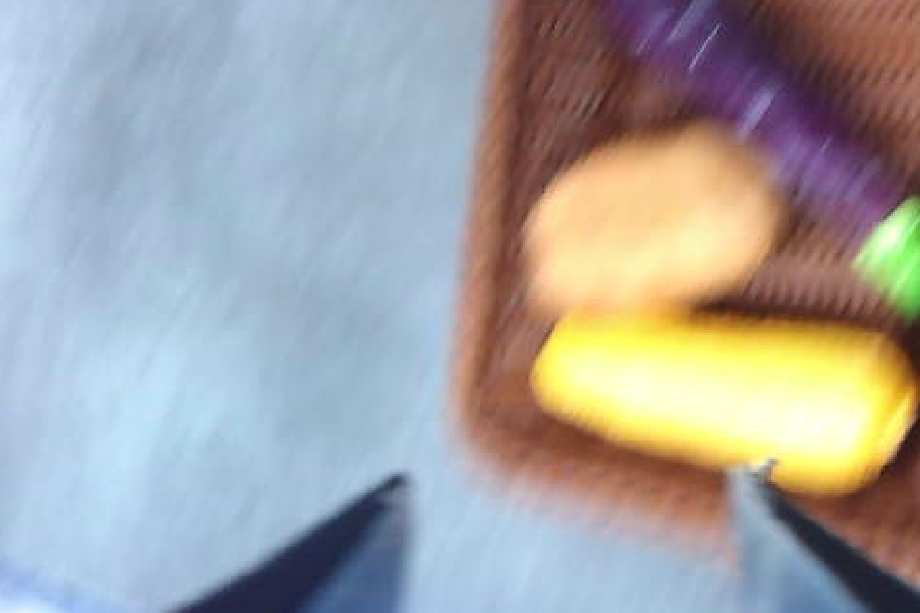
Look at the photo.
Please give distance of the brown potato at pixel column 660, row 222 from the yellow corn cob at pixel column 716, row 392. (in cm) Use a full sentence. The vector from the brown potato at pixel column 660, row 222 to the yellow corn cob at pixel column 716, row 392 has a length of 6.0 centimetres.
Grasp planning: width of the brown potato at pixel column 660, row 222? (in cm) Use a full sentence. Side to side, the width of the brown potato at pixel column 660, row 222 is about 5.8 centimetres.
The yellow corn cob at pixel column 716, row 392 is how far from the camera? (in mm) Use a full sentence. The distance from the camera to the yellow corn cob at pixel column 716, row 392 is 290 millimetres.
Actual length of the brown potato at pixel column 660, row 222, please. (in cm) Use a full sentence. The physical length of the brown potato at pixel column 660, row 222 comes to roughly 9.0 centimetres.
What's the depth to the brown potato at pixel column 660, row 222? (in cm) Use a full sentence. From the lens, the brown potato at pixel column 660, row 222 is about 27.8 centimetres away.
